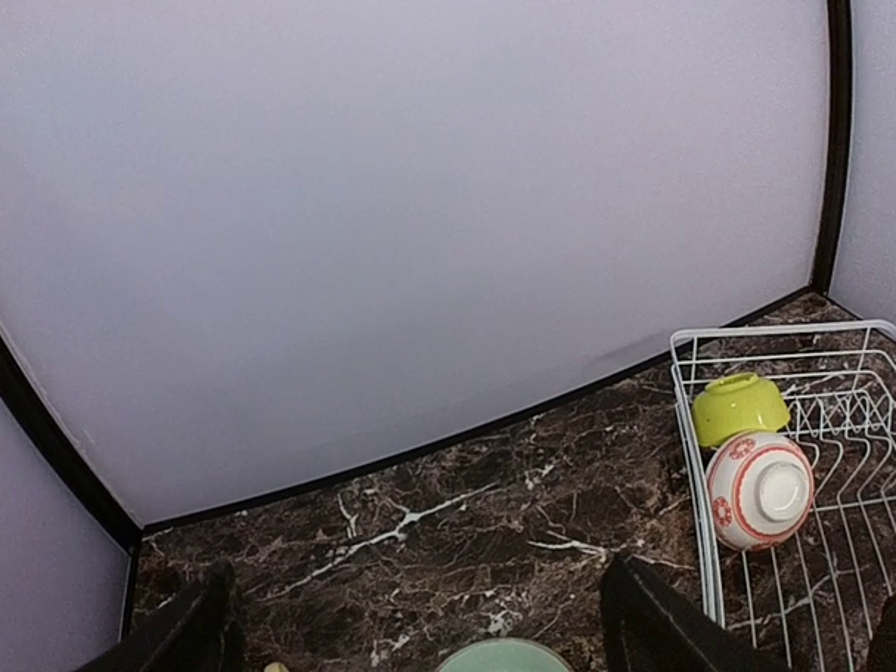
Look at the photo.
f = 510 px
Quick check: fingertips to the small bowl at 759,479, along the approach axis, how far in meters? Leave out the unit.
0.193
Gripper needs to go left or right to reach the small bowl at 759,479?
right
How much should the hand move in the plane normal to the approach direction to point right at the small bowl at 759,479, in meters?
0.284 to the right, 0.169 down
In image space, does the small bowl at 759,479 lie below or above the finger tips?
above
